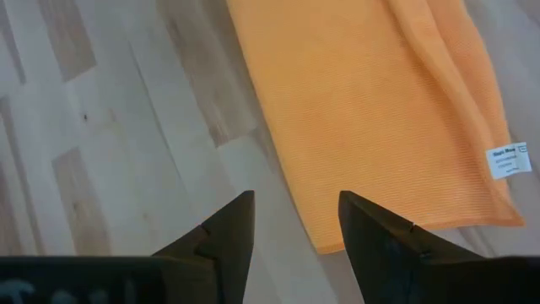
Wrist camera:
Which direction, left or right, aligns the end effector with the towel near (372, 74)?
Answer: right
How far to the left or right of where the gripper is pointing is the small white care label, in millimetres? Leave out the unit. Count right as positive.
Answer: +167
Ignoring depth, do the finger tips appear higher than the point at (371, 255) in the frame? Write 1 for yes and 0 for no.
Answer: 1
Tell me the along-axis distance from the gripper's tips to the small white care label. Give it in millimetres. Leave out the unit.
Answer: 92
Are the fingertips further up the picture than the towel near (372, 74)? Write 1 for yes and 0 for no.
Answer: 0
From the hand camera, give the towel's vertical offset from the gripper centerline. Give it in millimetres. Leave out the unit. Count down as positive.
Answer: -37
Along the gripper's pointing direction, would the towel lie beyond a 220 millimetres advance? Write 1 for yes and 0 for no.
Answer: 0
